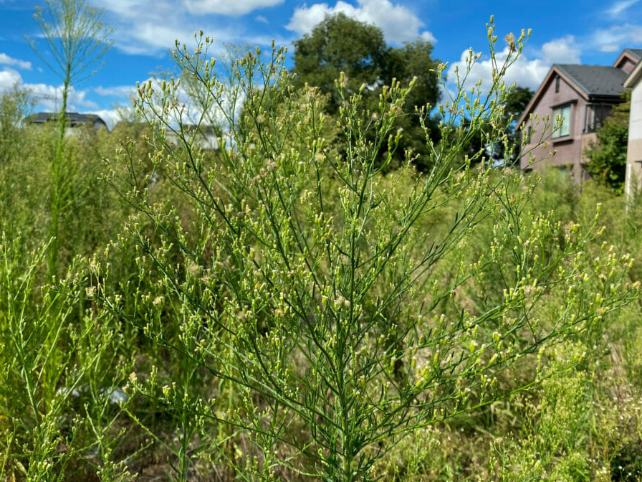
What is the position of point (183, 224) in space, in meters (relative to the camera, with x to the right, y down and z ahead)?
(-2.02, -0.25, 7.14)

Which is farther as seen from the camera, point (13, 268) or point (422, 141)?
point (422, 141)

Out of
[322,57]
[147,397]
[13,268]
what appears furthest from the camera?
[322,57]

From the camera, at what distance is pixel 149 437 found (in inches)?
157

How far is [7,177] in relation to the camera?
551 centimetres

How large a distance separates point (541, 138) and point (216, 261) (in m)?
1.60

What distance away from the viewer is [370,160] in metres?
1.93

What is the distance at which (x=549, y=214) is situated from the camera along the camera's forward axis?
222 cm

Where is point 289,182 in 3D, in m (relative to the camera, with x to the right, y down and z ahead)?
(-0.14, -0.26, 2.15)

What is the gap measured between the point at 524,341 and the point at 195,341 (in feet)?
11.1

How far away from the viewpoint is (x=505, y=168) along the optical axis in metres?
2.07

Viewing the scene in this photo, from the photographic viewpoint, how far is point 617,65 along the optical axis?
90.1ft

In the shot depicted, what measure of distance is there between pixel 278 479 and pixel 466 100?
6.02 ft

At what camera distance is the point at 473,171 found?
238 cm

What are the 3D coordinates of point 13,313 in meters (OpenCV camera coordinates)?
(-1.73, 0.41, 2.71)

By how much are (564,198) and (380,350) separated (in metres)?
8.27

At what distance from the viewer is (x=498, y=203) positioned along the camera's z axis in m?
2.26

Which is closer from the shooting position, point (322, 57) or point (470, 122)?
point (470, 122)

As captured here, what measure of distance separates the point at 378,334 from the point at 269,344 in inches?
70.2

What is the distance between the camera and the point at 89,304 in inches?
210

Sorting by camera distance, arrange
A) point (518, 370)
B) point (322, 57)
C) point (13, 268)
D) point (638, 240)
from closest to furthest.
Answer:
point (13, 268), point (518, 370), point (638, 240), point (322, 57)

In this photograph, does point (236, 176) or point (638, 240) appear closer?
point (236, 176)

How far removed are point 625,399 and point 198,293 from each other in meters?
3.37
